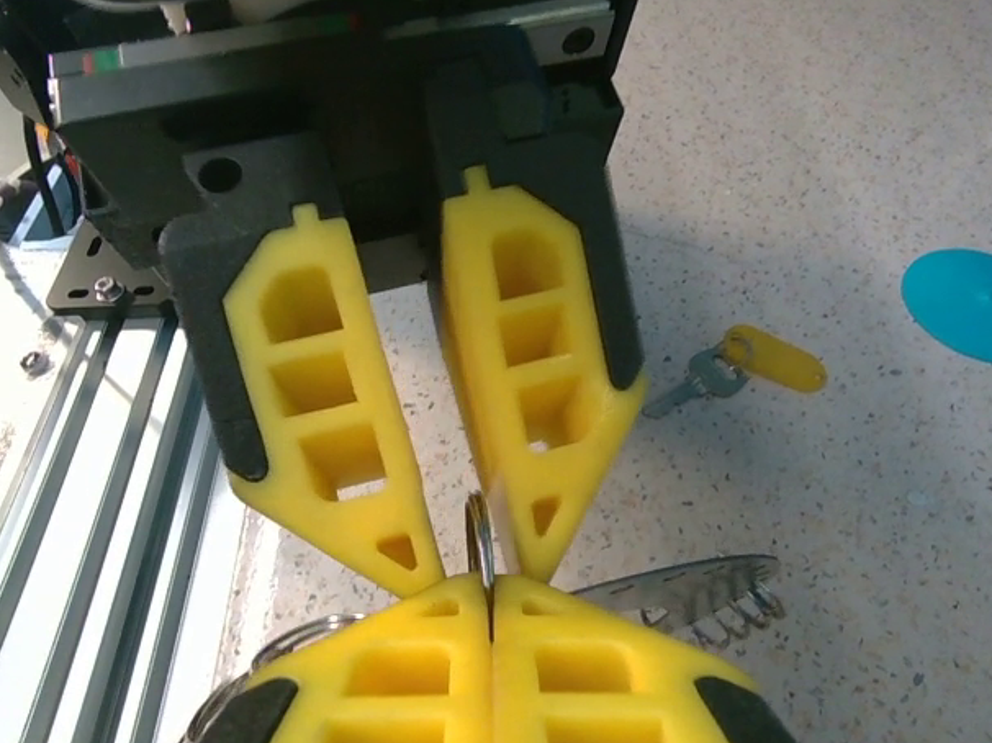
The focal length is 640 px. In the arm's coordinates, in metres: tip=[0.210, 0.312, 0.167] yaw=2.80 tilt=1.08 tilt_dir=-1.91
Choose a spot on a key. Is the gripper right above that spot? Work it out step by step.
Key: at (771, 360)
Going straight down, the gripper lands at: (496, 735)
Error right in the image ≈ 0.131 m
Error up in the image ≈ 0.154 m
Image right, in the arm's axes = (cos(yaw), sin(yaw)) = (cos(2.80), sin(2.80)) = (-0.942, 0.335)
Image up, in the arm's axes = (-sin(yaw), cos(yaw)) = (-0.335, -0.942)
Move = error right · image right + error up · image up = 0.131 · (-0.942, 0.335) + 0.154 · (-0.335, -0.942) = (-0.175, -0.101) m
Target = tip + move = (0.210, 0.312) + (-0.175, -0.101) = (0.035, 0.211) m
Length of the move = √((-0.175)² + (-0.101)²) = 0.202 m
Lined up (within 0.02 m)? 0.202 ≥ 0.02, so no
